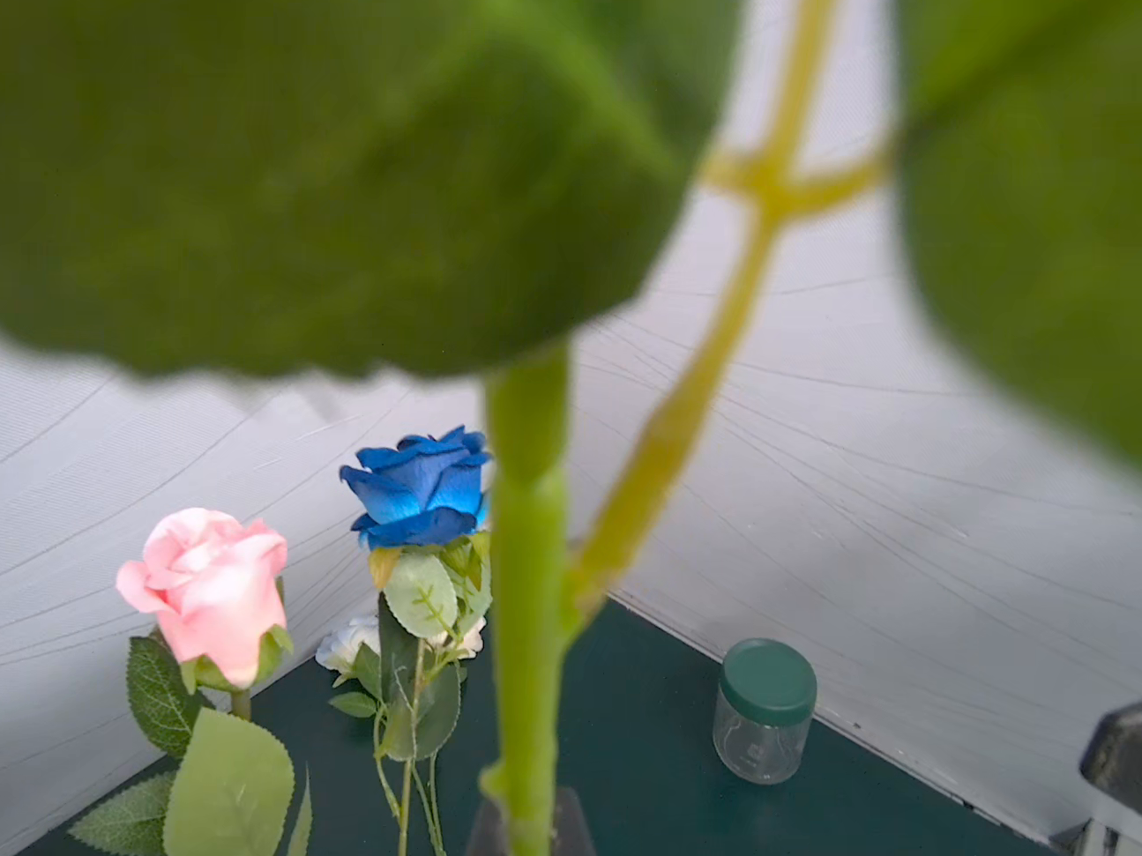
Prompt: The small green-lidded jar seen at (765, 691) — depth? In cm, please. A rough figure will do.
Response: 55 centimeters, roughly.

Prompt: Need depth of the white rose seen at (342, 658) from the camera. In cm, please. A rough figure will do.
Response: Its depth is about 72 centimeters.

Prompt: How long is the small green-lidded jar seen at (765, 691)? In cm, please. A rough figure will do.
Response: Approximately 13 centimeters.

